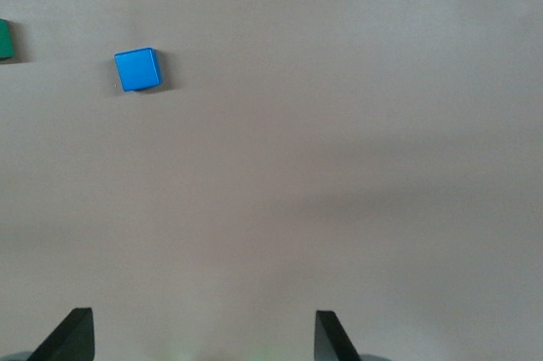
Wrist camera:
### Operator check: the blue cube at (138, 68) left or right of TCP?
left

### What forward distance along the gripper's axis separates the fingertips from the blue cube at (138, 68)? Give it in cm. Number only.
36.1

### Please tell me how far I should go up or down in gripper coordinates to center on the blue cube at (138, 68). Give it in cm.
17.1 up

